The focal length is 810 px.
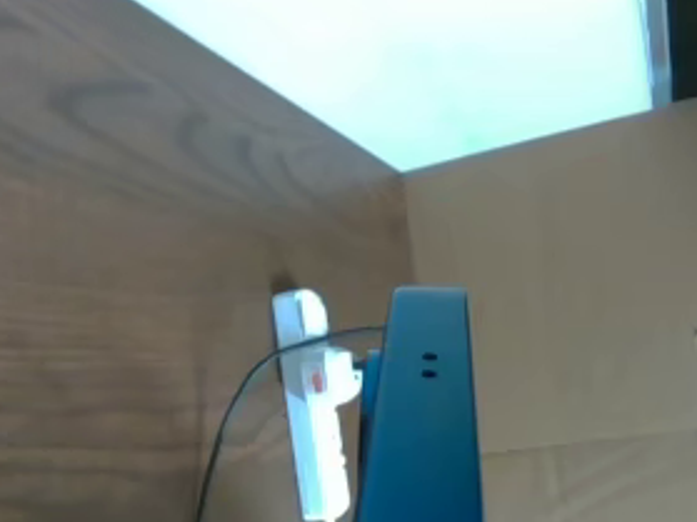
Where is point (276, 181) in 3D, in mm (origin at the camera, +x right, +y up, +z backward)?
(-68, 75, -799)

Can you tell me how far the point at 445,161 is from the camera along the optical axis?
1.142 m

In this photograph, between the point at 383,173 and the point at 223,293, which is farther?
the point at 383,173

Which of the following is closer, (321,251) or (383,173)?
(321,251)

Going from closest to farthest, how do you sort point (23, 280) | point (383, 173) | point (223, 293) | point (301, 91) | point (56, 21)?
point (23, 280) → point (56, 21) → point (223, 293) → point (301, 91) → point (383, 173)

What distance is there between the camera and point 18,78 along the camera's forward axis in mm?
502

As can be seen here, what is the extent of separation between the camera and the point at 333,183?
936mm

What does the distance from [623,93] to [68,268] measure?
70.8cm

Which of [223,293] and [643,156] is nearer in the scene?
[223,293]

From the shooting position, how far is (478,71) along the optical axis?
857mm

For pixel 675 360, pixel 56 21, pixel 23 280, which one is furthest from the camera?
pixel 675 360

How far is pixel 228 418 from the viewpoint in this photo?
0.636m

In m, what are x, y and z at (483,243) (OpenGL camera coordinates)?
(0.186, 0.023, -1.107)

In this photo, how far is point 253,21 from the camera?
69.2 centimetres

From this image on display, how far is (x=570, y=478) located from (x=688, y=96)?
20.06 inches

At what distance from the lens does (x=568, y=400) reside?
103.5 cm

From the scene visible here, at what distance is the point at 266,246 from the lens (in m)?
0.756

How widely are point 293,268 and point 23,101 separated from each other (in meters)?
0.341

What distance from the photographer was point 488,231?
43.56 inches

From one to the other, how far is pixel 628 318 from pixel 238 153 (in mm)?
556

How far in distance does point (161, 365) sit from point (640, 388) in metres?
0.663

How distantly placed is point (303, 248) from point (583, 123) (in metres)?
0.453

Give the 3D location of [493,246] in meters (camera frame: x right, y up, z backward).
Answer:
(0.199, 0.019, -1.101)
